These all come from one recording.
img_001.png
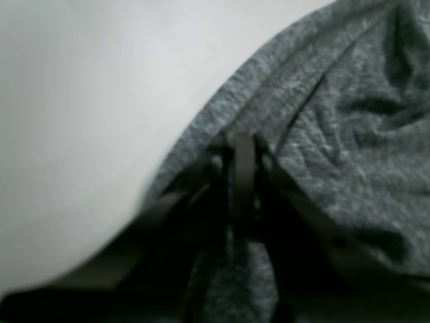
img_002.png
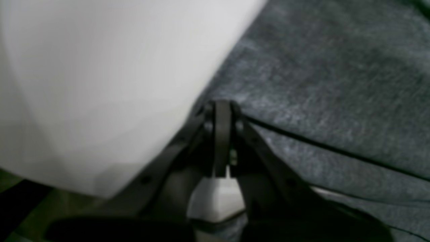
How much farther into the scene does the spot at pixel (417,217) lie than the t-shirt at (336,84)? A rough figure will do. 3 centimeters.
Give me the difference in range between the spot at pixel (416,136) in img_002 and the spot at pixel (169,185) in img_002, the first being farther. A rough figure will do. 7 centimeters.
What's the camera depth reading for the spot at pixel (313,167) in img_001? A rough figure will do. 11 centimeters.
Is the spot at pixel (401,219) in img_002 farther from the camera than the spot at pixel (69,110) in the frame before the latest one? Yes.
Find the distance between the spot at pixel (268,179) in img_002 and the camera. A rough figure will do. 7 centimeters.
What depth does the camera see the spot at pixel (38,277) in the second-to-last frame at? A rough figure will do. 11 centimeters.
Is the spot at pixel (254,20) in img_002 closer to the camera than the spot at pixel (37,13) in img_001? Yes.
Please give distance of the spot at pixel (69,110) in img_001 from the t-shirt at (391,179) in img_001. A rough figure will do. 16 centimeters.
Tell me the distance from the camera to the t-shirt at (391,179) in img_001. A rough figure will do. 11 centimeters.
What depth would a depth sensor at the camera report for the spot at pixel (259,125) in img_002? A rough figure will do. 12 centimeters.
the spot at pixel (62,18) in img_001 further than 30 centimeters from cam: No.
